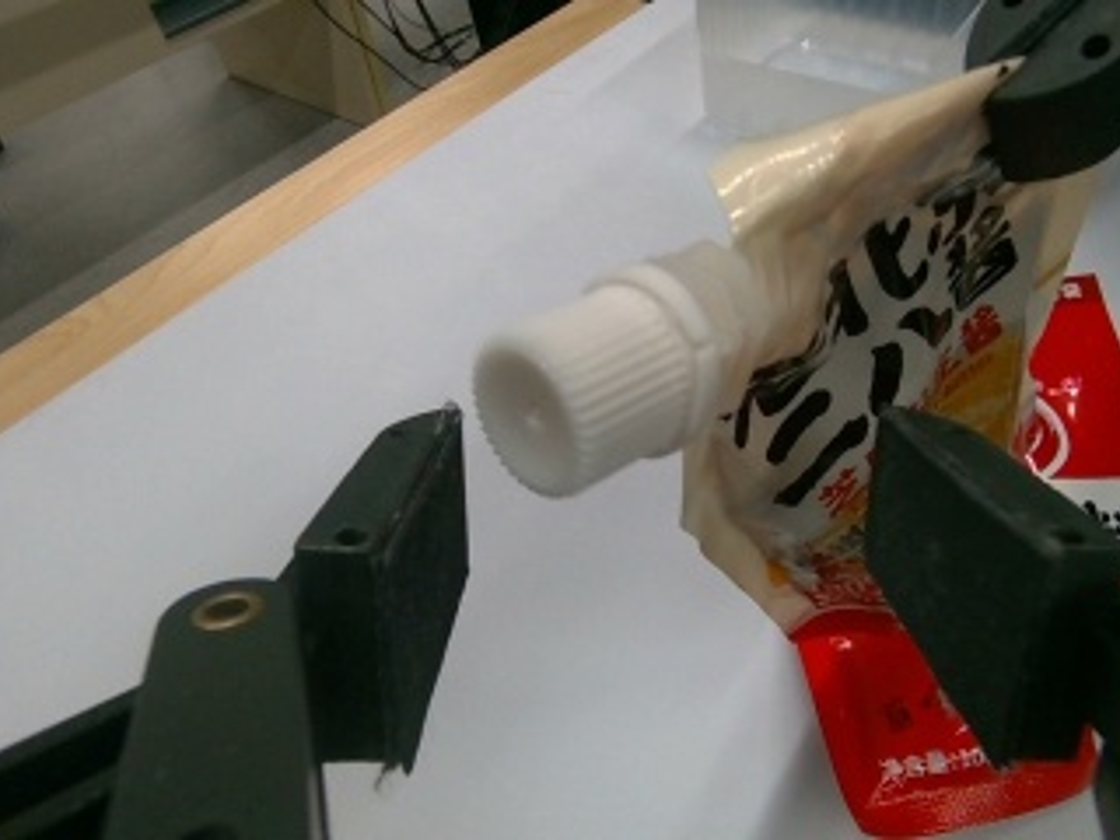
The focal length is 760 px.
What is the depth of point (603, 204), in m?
0.42
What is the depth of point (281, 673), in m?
0.06
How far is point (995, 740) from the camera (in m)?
0.07
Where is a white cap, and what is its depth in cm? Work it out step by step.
Pixel: (600, 376)
Opposite edges: (565, 311), (638, 458)
Apparent size = sqrt((638 - 565)^2 + (458 - 311)^2) = 164 px
Actual size ≈ 1.7 cm
Depth = focal length * actual size / apparent size = 760 * 1.7 / 164 = 7.9 cm
